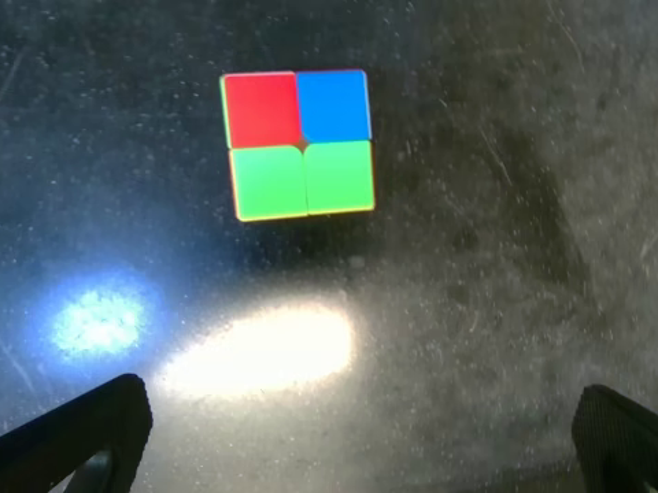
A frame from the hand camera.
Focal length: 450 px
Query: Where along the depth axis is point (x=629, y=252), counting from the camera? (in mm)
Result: approximately 233 mm
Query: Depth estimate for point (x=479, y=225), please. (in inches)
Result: approximately 8.7 in
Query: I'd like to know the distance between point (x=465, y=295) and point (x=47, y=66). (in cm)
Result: approximately 21.1 cm
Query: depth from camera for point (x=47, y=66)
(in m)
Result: approximately 0.192 m
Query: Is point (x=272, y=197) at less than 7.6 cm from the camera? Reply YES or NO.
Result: NO
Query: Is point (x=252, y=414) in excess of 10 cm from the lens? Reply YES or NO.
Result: YES
